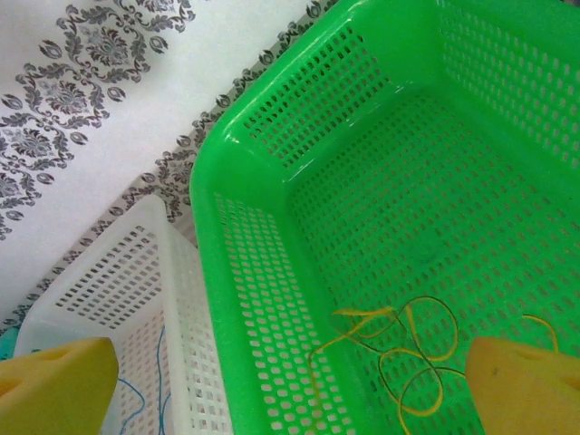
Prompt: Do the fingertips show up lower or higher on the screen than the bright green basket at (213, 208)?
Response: lower

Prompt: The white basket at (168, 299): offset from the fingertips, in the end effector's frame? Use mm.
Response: left by 92 / down by 98 / forward by 148

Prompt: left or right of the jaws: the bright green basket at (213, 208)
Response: left

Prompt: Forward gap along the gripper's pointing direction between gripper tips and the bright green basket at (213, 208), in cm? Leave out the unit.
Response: 21.3

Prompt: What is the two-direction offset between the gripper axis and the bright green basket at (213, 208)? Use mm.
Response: left by 66 / down by 52

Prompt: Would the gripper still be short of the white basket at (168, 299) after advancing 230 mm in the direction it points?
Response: no

